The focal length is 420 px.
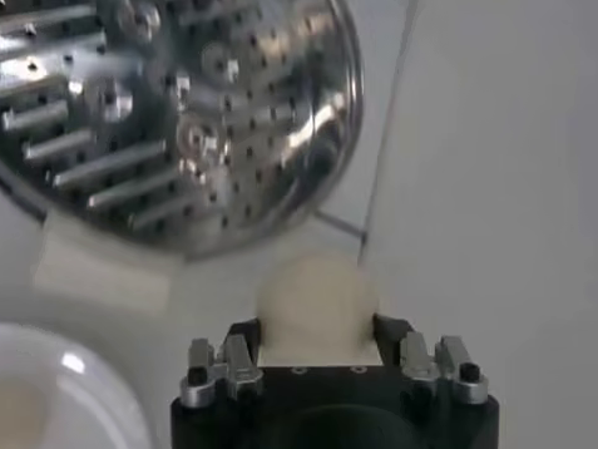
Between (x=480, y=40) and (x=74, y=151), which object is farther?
(x=480, y=40)

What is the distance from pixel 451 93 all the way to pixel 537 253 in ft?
0.805

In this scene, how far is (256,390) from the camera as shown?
0.148 m

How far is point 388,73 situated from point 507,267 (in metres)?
0.357

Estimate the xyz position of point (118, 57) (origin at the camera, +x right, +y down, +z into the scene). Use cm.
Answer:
(-13.9, -12.9, 32.1)

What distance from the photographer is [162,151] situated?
33.2 cm

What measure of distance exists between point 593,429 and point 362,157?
1.532 feet

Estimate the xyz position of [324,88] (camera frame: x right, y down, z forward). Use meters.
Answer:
(0.023, -0.123, 0.376)

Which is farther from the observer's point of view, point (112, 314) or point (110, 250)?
point (112, 314)

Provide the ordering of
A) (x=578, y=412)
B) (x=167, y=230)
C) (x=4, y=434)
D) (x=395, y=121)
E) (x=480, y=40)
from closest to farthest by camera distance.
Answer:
(x=167, y=230)
(x=4, y=434)
(x=578, y=412)
(x=480, y=40)
(x=395, y=121)

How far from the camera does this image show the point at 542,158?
52.6 centimetres

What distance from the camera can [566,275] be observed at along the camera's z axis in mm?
523

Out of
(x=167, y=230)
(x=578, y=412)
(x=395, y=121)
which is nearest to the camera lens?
(x=167, y=230)

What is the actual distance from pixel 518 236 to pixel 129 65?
18.69 inches

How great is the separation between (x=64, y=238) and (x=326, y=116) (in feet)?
0.748

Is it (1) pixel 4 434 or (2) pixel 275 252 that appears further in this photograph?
(2) pixel 275 252

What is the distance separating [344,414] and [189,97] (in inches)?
11.50

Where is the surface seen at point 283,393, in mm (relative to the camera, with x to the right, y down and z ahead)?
(-5, 61, 148)

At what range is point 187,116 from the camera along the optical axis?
0.345m

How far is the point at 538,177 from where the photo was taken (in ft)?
1.724

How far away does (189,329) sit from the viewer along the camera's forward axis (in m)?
0.472

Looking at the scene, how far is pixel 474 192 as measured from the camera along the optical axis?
53.5 centimetres

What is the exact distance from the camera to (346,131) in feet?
1.137
